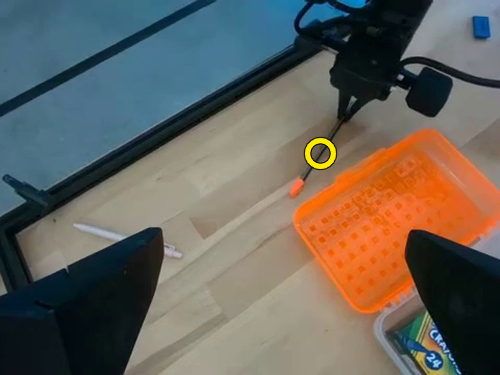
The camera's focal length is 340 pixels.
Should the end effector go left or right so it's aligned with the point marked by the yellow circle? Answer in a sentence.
The answer is right.

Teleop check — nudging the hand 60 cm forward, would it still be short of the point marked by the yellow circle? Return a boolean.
false

